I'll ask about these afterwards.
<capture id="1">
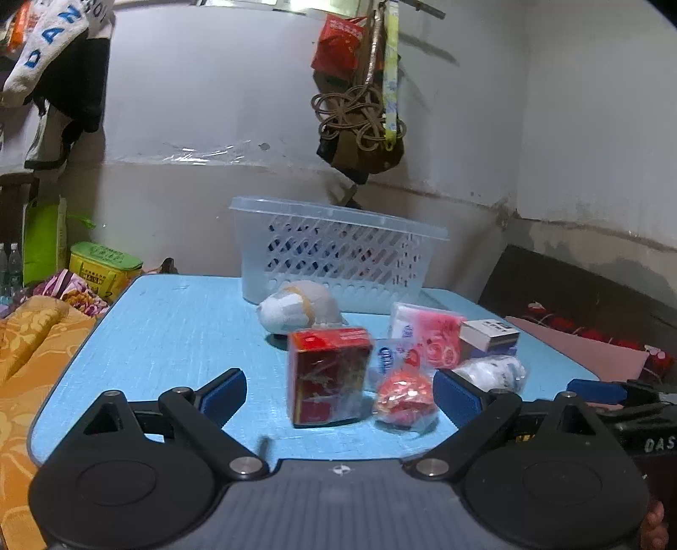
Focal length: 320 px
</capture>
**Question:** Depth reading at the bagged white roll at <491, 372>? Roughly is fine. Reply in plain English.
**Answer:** Depth: 8 inches.

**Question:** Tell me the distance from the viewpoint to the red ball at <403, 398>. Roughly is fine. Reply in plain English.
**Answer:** Roughly 8 inches from the viewpoint.

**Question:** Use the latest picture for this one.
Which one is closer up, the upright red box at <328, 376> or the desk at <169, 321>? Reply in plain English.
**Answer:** The upright red box is closer.

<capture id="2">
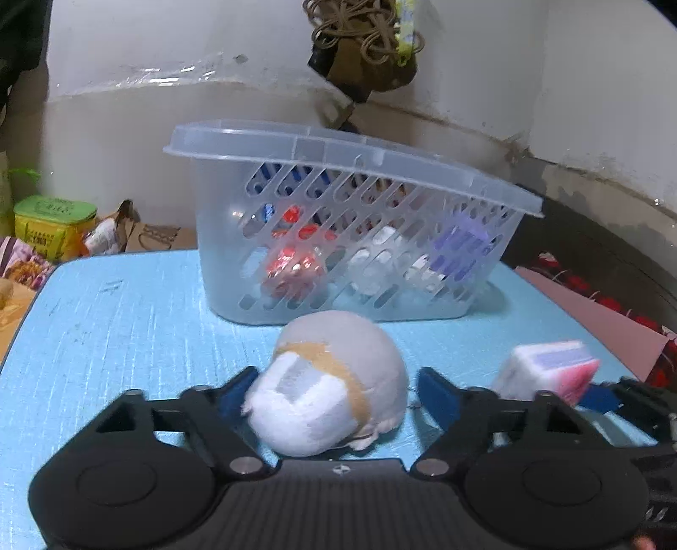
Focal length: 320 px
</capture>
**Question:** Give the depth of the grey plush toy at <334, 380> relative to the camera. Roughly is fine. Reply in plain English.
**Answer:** It's roughly 5 inches from the lens.

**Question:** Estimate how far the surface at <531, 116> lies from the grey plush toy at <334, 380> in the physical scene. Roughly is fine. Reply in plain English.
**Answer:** The distance is about 59 inches.

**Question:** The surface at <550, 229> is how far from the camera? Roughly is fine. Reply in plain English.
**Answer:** It's roughly 39 inches from the lens.

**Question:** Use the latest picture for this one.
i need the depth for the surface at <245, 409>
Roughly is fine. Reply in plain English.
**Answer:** The depth is 4 inches.

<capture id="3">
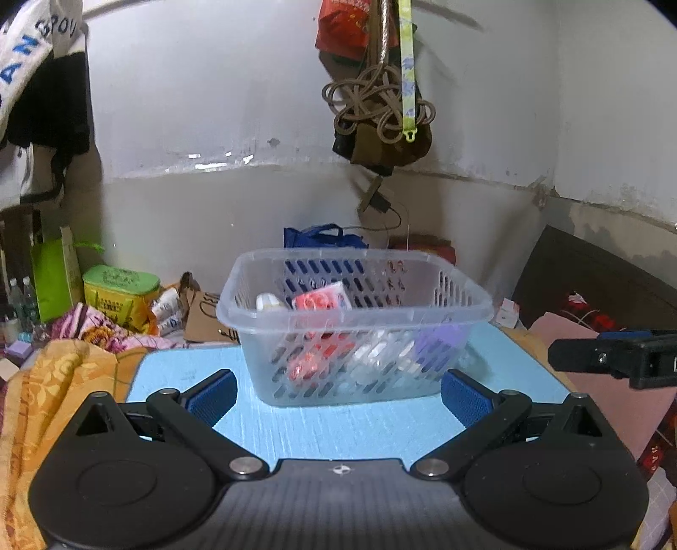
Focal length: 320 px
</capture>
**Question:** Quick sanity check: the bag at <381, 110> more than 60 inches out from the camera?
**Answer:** No.

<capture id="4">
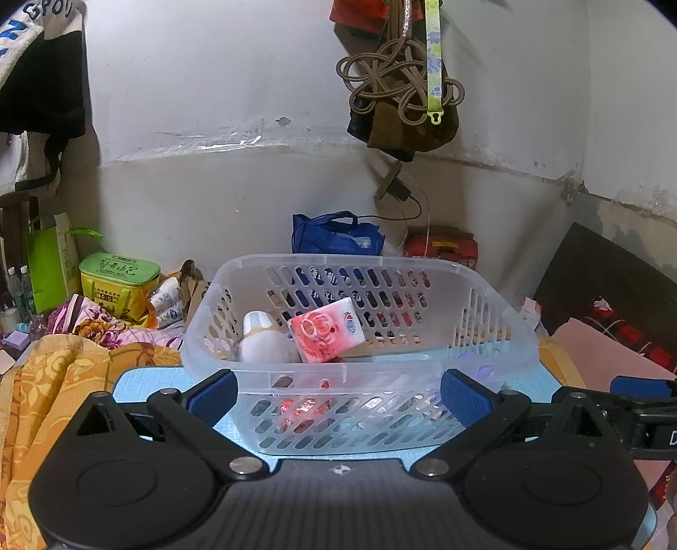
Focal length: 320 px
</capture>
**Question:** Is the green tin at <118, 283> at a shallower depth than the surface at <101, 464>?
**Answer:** No.

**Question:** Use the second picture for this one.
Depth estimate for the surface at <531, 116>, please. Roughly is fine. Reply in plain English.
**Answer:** 40 inches or so.

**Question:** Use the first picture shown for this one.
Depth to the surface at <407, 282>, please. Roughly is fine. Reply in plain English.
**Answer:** It's roughly 16 inches from the lens.

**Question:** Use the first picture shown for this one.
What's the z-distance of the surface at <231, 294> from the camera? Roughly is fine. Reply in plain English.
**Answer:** The surface at <231, 294> sits about 16 inches away.

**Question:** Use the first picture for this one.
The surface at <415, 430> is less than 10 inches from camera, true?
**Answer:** Yes.

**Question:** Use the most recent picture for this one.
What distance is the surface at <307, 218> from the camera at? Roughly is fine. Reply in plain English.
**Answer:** Somewhere near 36 inches.

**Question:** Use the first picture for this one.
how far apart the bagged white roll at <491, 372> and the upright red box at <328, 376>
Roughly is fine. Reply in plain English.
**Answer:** I get 5 inches.

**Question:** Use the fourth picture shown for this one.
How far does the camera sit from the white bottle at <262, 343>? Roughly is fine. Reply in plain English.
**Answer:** Roughly 11 inches.

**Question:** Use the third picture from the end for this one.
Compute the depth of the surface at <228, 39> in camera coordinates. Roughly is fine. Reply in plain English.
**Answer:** It's 24 inches away.

